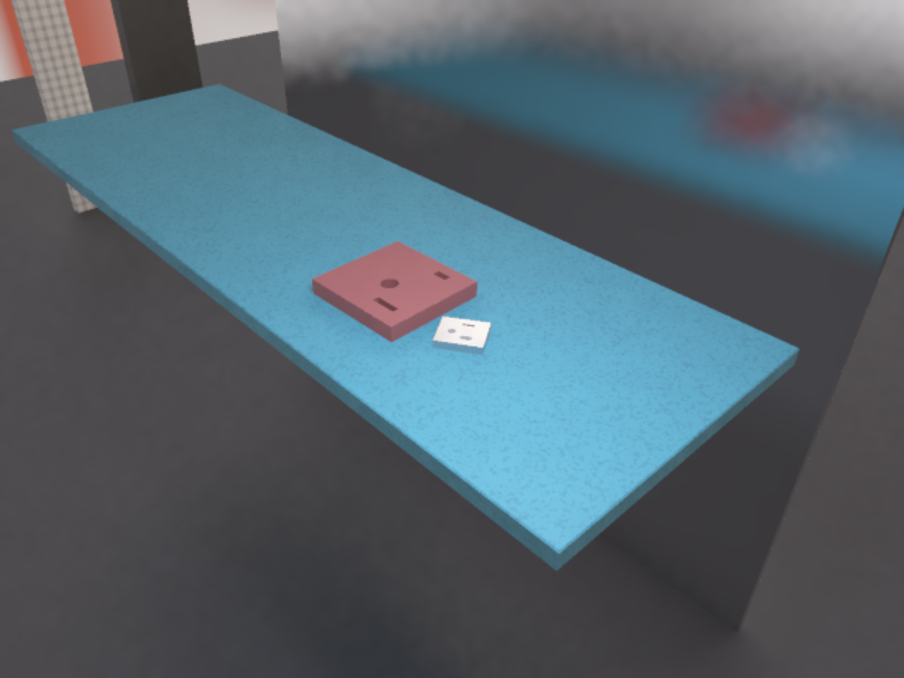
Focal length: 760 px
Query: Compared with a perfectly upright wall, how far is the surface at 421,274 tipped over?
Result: About 90 deg
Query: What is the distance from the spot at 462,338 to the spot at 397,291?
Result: About 12.8 centimetres
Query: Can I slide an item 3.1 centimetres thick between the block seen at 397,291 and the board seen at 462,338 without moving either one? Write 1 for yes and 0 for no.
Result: 0
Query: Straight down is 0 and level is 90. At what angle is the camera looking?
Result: About 55 deg
